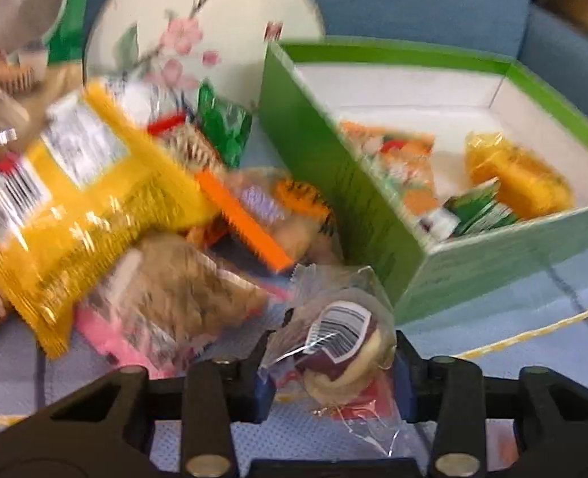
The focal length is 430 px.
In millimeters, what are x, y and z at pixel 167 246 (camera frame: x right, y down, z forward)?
(-52, 3, 169)

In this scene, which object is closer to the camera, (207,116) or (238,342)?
(238,342)

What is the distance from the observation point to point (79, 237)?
0.154 metres

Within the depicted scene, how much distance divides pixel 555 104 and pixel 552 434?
1.286 ft

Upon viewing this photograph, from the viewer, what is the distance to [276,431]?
0.164 m

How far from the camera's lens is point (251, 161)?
0.947 feet

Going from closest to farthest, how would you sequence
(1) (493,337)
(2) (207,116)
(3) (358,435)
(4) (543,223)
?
(3) (358,435)
(4) (543,223)
(1) (493,337)
(2) (207,116)

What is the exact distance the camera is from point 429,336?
0.214 m

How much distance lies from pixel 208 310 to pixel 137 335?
3.0cm

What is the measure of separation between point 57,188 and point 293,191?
4.47 inches

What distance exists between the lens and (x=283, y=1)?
30.1 centimetres

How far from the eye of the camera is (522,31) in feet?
1.253

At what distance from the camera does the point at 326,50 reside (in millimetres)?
307

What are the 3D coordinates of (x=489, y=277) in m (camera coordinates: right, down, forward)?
(0.110, 0.022, 0.221)

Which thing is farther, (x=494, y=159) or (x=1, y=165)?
(x=494, y=159)

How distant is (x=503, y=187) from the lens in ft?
0.920

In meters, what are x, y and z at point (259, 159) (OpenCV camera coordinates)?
(-0.025, -0.055, 0.290)

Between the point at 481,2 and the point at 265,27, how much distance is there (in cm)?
23.0

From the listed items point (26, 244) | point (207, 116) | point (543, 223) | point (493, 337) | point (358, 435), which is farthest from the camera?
point (207, 116)

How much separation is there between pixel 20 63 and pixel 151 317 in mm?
205

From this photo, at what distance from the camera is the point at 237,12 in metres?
0.297

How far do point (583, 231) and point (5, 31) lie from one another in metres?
0.412

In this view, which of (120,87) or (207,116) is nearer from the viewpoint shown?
(120,87)
